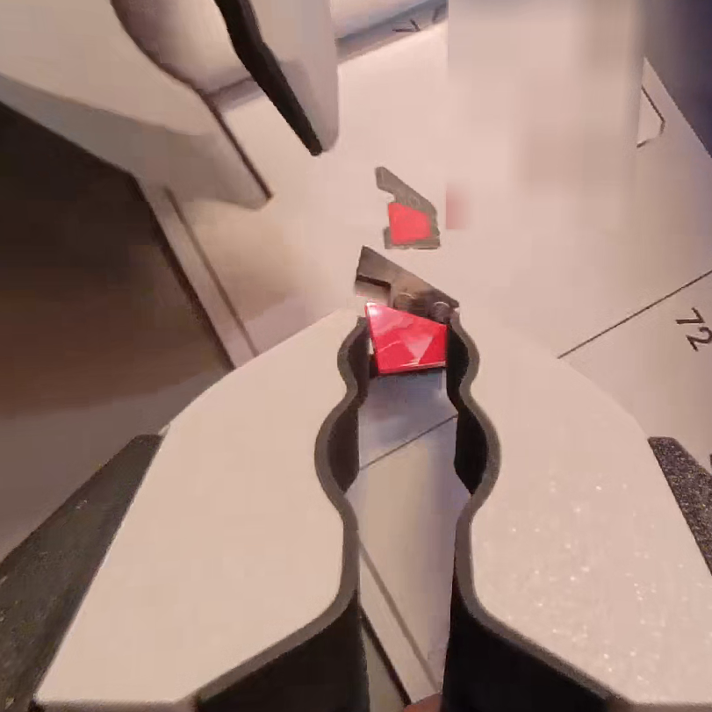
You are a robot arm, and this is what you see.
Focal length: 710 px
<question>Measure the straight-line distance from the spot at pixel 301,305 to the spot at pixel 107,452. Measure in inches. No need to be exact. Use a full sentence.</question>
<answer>A straight line from the spot at pixel 301,305 to the spot at pixel 107,452 would be 2 in long.</answer>
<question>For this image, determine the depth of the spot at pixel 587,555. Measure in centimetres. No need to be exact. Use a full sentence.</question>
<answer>The spot at pixel 587,555 lies at roughly 8 cm from the camera.</answer>
